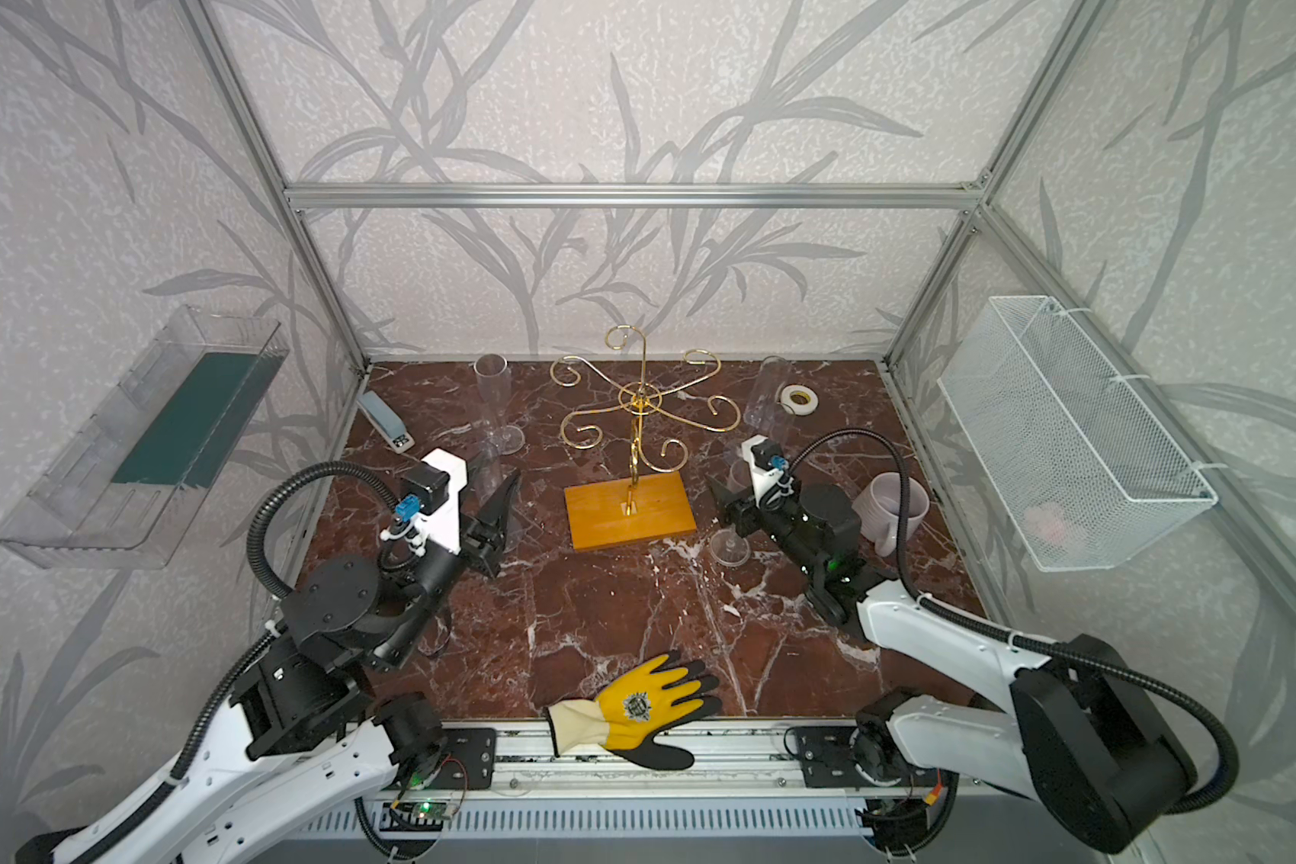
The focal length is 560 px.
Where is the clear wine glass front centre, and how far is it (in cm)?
(762, 414), 100.1 cm
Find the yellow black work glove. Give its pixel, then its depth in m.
(628, 721), 0.756 m
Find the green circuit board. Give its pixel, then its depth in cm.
(436, 810), 71.4 cm
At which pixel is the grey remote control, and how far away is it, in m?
(392, 430), 1.060 m
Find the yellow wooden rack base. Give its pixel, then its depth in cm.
(601, 515), 97.7 cm
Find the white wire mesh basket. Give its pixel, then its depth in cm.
(1090, 470), 63.7 cm
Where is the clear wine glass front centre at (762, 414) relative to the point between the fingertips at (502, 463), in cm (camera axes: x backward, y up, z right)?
-42.3, 4.5, 38.9
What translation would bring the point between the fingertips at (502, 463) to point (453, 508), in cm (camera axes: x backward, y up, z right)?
10.6, -2.7, -2.1
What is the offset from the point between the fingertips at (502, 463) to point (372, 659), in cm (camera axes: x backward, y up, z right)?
10.4, -15.6, -9.1
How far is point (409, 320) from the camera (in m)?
1.201
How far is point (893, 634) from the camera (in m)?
0.586
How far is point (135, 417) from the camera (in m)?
0.687
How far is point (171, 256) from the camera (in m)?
0.744
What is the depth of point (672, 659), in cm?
83.2
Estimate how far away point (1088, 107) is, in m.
0.788
